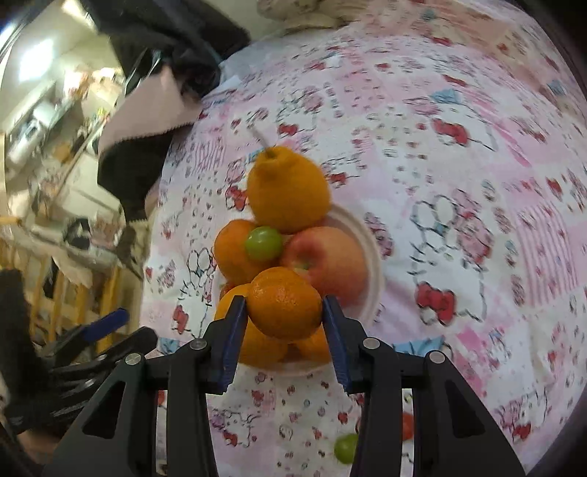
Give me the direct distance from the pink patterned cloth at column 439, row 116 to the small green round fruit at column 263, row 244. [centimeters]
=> 29.0 cm
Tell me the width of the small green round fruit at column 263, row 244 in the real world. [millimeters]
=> 34 mm
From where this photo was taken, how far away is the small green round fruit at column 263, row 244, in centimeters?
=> 19.6 cm
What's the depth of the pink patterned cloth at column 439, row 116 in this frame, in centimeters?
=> 22.0 cm
